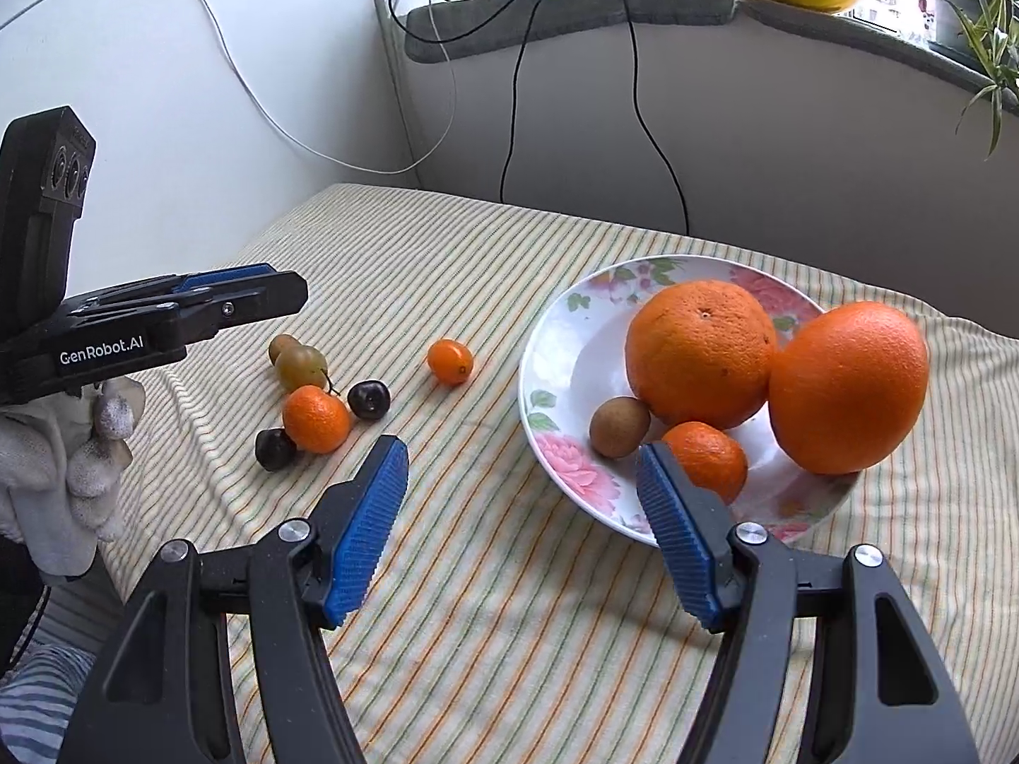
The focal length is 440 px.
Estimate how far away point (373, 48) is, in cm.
49.4
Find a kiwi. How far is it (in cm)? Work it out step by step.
Pixel: (618, 425)
Opposite edges: (603, 456), (633, 397)
Apparent size = √((633 − 603)² + (456 − 397)²) = 66 px
Actual size ≈ 2.8 cm
Distance from the camera = focal length × actual size / apparent size = 440 × 2.8 / 66 = 18.7 cm
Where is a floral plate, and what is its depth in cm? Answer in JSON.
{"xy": [571, 368], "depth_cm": 21.9}
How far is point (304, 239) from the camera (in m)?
0.41
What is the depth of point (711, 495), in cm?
8.7
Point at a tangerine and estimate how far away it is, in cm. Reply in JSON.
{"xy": [850, 377], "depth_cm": 11.8}
